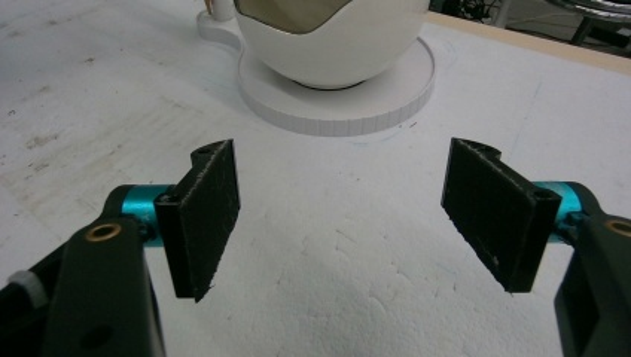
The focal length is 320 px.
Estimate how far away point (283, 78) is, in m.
0.26
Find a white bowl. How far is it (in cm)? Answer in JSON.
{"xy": [329, 42], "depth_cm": 19.1}
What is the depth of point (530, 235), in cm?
7.5
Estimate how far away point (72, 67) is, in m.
0.31
